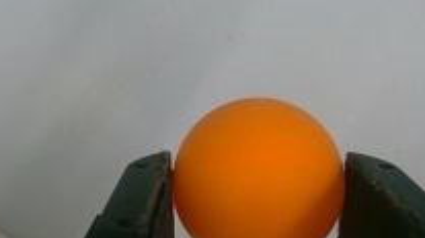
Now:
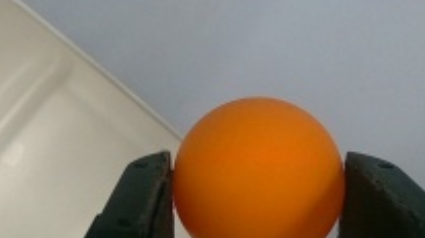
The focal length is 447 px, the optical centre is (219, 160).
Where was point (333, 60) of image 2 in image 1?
hidden
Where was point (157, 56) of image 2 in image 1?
[45, 174]
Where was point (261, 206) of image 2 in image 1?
moved
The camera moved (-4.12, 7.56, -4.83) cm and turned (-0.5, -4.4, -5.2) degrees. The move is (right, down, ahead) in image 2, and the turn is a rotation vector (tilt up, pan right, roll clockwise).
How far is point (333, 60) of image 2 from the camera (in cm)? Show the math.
Same point in image 1: hidden, so can't triangulate
Depth ≈ 32.6 cm
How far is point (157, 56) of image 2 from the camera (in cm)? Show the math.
Same point in image 1: (45, 174)
Lens distortion: small
With the camera's turn undone = (45, 174) rotated by (0.5, 4.4, 5.2) degrees = (83, 156)
Parallax in y = 156 − 56 = 100 px
Pixels from centre = 156 − 160 = -4 px
Depth = (focal length × move down − pixels from centre × move ahead) / parallax = (447 × 7.56 − (-4) × (-4.83)) / 100 = (3379.32 − 19.32) / 100 = 3360 / 100 = 33.6 cm
